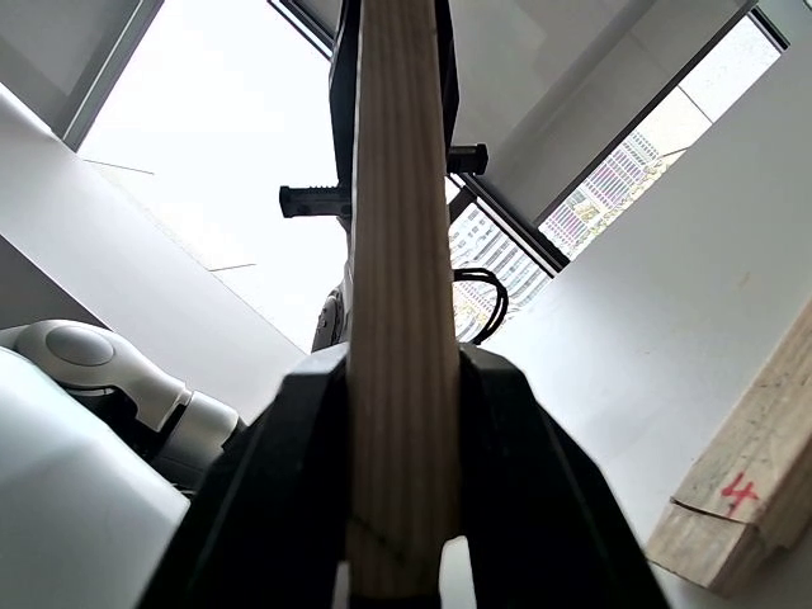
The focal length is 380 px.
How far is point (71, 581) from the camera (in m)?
0.136
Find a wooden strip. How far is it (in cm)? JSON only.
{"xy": [404, 358], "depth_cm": 7.9}
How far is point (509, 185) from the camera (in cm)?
141.7
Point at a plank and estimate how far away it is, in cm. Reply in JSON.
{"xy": [740, 506], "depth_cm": 13.4}
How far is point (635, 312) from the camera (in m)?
0.321
